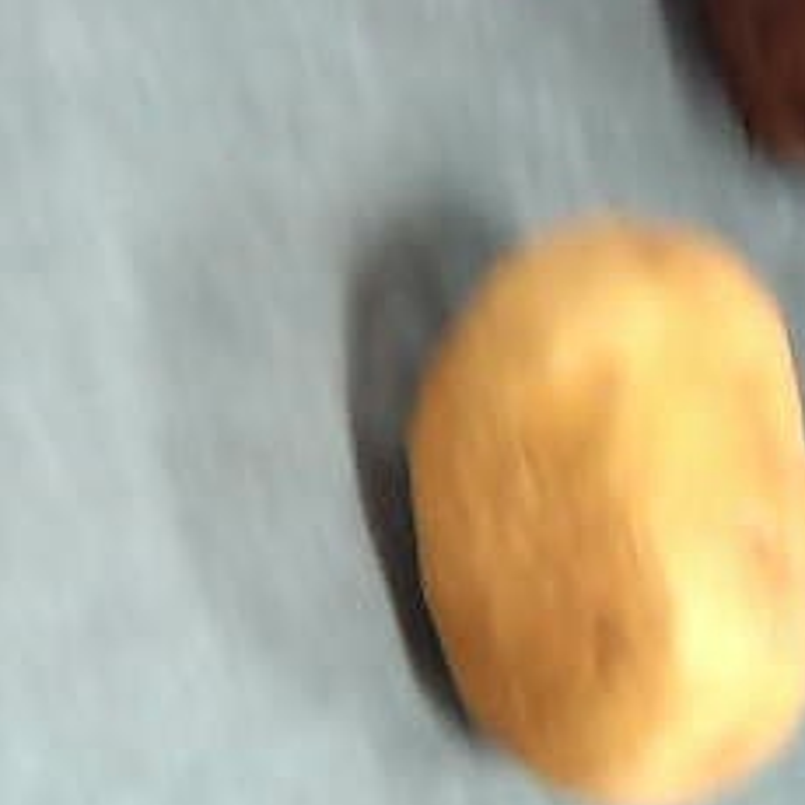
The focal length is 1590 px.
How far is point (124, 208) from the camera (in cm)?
22.9
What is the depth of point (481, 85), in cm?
28.6
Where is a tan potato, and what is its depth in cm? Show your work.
Position in the image: (617, 488)
Endpoints: (552, 237), (687, 802)
Size in the image = sqrt((687 - 552)**2 + (802 - 237)**2) = 581 px
Real size ~ 8.5 cm
Depth = focal length * real size / size in the image = 1590 * 8.5 / 581 = 23.3 cm
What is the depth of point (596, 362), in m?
0.22
